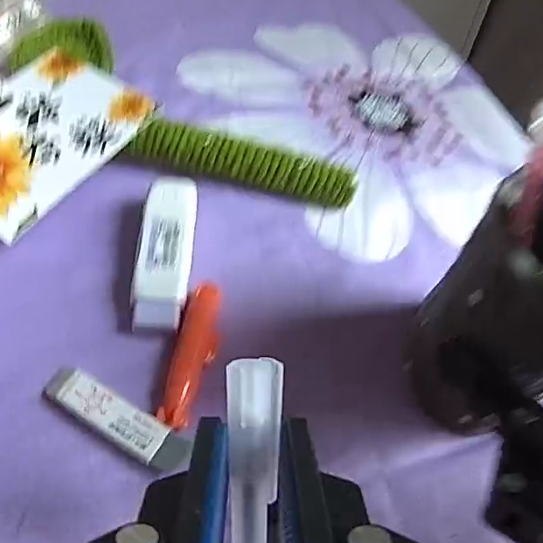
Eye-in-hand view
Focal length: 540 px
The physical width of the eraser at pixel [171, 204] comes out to 24 mm.
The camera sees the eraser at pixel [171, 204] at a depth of 248 mm.
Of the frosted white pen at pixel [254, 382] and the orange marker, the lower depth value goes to the frosted white pen.
